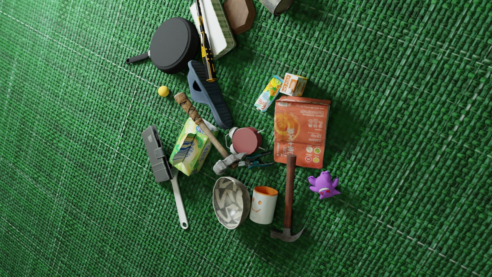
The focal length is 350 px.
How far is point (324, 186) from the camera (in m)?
1.079
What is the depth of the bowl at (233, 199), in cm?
121.5
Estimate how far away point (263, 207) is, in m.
1.142
